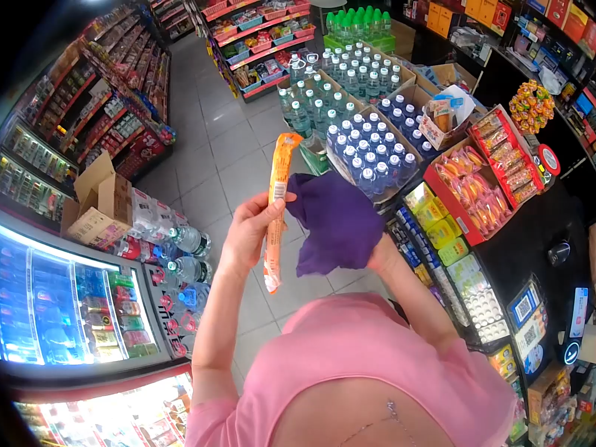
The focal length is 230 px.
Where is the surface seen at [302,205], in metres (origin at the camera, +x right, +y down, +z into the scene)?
(0.006, -0.030, 0.373)

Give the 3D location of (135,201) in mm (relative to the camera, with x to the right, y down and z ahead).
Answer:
(-880, -123, 1004)

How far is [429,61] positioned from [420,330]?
2.189 metres

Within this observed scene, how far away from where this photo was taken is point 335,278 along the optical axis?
1.307 m

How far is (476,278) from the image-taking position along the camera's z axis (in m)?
0.493

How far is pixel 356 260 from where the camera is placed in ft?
1.205

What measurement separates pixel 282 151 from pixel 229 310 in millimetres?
240

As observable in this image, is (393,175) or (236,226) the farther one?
(393,175)

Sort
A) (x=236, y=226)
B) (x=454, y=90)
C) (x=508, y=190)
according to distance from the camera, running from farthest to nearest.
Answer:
1. (x=454, y=90)
2. (x=508, y=190)
3. (x=236, y=226)

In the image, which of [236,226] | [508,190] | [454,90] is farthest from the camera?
[454,90]

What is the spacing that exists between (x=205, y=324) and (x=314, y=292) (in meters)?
1.046

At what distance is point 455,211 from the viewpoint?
47.4 cm

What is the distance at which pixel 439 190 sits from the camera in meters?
0.499

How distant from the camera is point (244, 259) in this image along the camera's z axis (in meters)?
0.302

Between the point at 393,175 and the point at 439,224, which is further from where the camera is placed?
the point at 393,175

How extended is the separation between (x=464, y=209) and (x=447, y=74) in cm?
83.7

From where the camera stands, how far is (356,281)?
1300mm

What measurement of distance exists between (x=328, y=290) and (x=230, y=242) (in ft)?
3.544

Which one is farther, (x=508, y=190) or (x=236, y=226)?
(x=508, y=190)

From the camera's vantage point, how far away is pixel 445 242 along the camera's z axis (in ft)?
1.874

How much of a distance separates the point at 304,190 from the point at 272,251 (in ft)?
0.366

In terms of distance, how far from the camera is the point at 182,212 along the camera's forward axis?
5.324 ft

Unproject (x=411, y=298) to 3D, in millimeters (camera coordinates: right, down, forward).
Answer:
(191, 128, 340)
